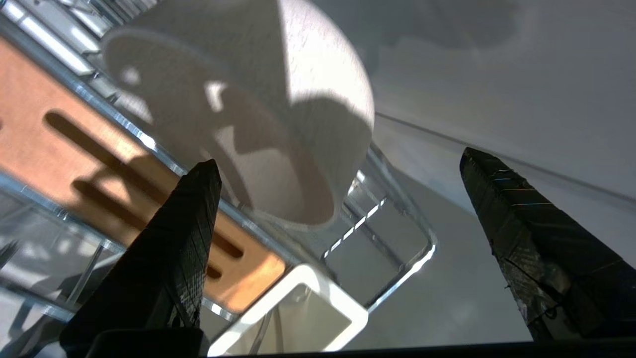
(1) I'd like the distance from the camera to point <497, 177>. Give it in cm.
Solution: 11.3 cm
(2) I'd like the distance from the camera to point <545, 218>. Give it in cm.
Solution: 9.2 cm
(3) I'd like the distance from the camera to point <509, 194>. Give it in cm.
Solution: 10.4 cm
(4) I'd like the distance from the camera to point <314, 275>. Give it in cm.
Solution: 22.9 cm
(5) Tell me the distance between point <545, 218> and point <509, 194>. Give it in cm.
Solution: 1.4 cm
